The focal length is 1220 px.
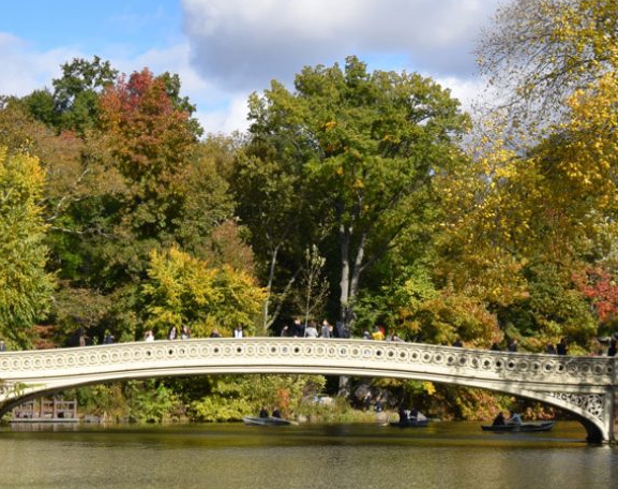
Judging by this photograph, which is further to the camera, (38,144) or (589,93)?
(38,144)

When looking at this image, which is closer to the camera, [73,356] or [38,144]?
[73,356]

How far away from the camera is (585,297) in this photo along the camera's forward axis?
150 feet

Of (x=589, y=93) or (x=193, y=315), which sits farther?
(x=193, y=315)

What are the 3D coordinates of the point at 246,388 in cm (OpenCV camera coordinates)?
(-214, 496, 4197)

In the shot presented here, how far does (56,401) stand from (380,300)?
41.4 ft

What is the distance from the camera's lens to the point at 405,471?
2237 centimetres

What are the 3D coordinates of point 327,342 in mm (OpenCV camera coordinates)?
(484, 2607, 32497)

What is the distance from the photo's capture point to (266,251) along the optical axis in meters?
49.3

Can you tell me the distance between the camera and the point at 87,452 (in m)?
26.5

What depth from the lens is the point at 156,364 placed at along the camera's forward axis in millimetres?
32627

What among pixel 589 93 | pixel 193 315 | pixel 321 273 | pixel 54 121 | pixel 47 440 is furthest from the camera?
pixel 54 121

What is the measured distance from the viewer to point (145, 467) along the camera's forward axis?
22783mm

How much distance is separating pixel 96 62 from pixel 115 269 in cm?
1897

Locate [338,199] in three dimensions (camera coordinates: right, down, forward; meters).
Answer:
(1.13, -1.67, 46.31)

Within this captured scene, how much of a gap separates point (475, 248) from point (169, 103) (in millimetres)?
25774

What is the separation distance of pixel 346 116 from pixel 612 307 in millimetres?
11532

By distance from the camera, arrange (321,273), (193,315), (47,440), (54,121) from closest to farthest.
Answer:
(47,440) < (193,315) < (321,273) < (54,121)

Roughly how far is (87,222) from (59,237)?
3.76 feet

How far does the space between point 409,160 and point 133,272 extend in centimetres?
1060

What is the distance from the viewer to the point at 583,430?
3965 centimetres

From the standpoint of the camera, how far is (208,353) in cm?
3272

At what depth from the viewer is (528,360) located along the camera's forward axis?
3212 cm
